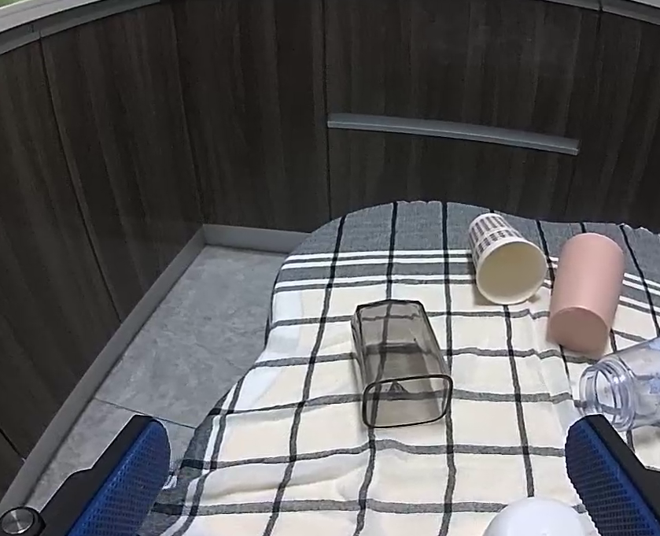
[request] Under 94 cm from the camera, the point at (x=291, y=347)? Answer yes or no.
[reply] yes
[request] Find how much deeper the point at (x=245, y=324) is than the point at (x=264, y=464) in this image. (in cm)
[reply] It's 86.0 cm farther away.
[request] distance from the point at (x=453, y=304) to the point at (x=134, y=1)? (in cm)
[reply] About 92.3 cm apart.
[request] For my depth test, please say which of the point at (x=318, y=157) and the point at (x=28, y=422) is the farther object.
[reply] The point at (x=318, y=157), by depth.
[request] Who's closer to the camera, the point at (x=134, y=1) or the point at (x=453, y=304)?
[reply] Pretty sure it's the point at (x=453, y=304).
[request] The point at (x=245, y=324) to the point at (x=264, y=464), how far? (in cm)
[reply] Estimated: 87.5 cm.
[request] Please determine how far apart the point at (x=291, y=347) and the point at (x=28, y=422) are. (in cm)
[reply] It comes to 66.3 cm.
